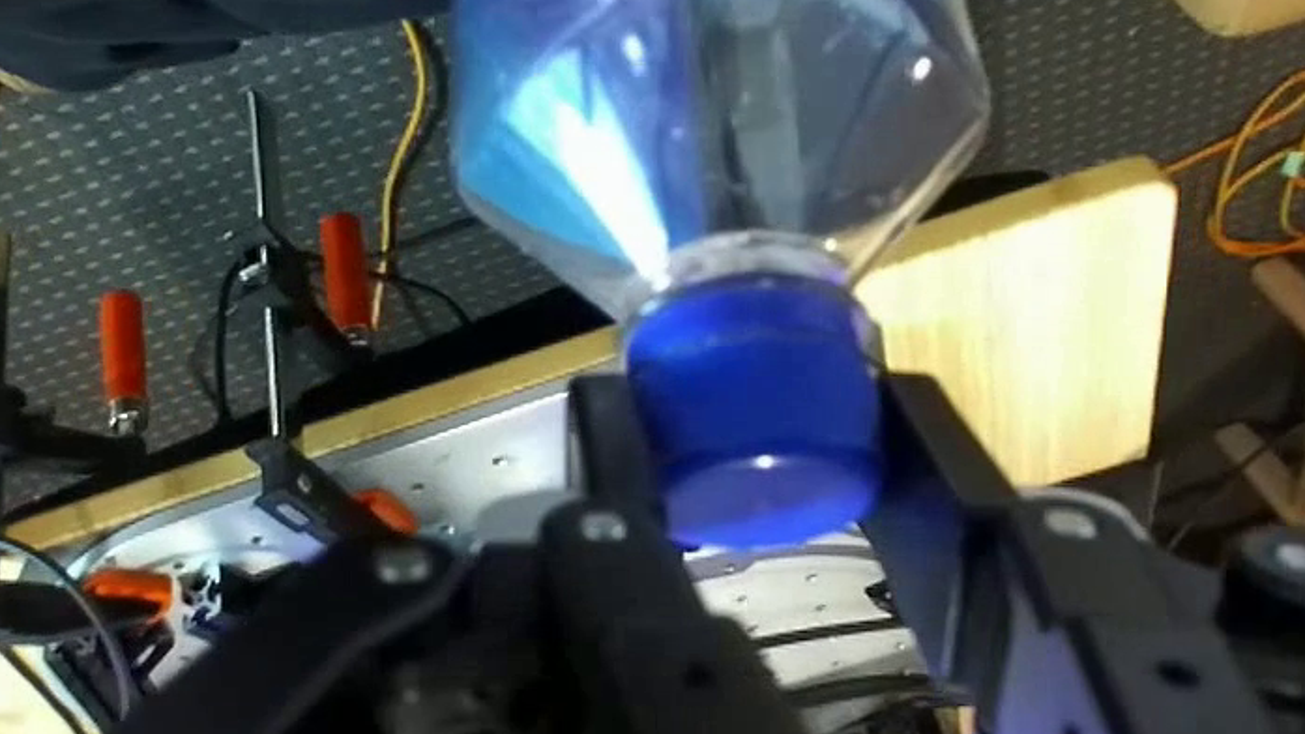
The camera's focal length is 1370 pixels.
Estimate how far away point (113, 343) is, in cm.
75.5
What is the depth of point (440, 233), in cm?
156.4
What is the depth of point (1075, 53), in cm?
152.1
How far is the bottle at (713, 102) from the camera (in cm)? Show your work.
Physical size ≈ 7.1 cm
Edge pixels: (452, 102), (989, 102)
Size in pixels = 989 - 452 = 537 px
Depth = focal length * physical size / size in pixels = 1370 * 7.1 / 537 = 18.1 cm
